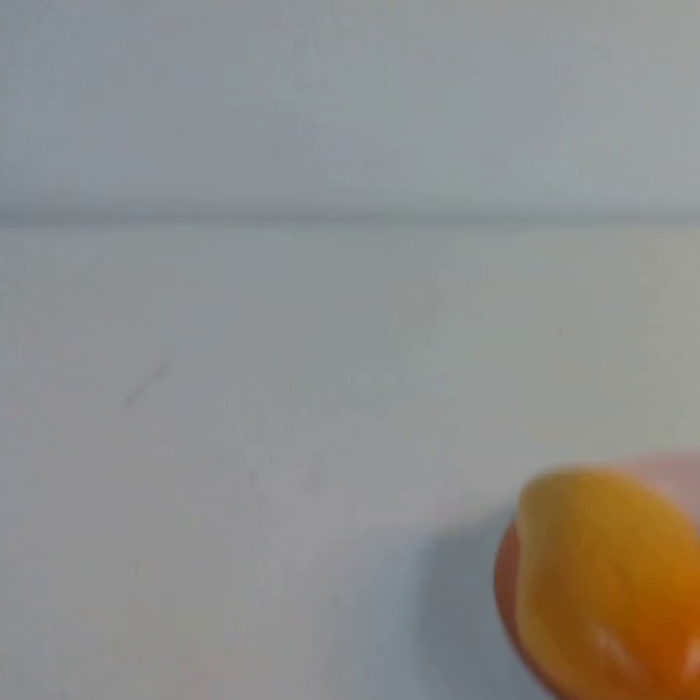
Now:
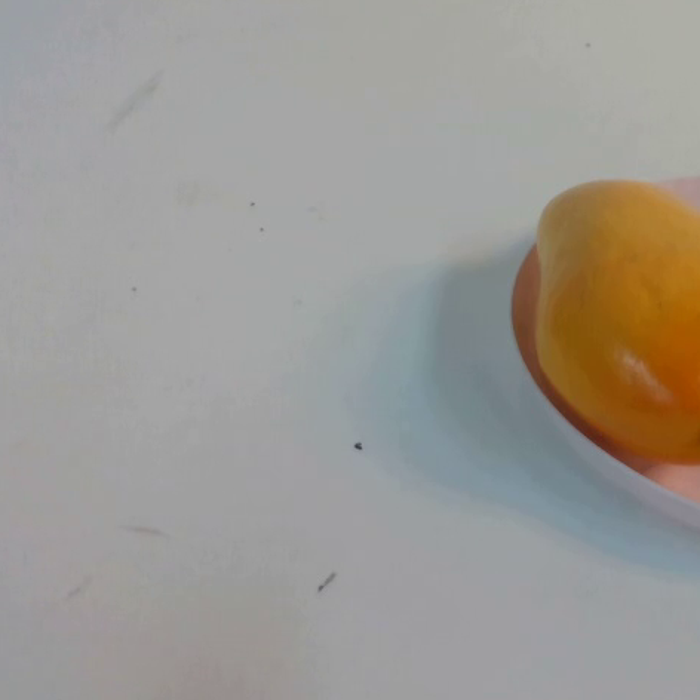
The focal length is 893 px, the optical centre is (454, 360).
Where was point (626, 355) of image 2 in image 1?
[601, 636]
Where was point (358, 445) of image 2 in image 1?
out of view
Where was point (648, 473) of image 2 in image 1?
out of view
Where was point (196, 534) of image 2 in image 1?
out of view
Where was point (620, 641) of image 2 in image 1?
out of view
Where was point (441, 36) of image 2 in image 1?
[431, 312]
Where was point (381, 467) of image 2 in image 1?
out of view
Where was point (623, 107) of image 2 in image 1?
[594, 380]
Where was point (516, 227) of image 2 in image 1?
[500, 494]
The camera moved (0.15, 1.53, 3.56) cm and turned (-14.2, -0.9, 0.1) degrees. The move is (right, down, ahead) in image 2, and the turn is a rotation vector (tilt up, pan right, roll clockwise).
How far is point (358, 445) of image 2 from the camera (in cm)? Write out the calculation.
Same point in image 1: out of view, so can't triangulate
Depth ≈ 28.7 cm
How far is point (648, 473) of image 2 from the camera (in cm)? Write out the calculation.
Same point in image 1: out of view, so can't triangulate
Depth ≈ 27.1 cm
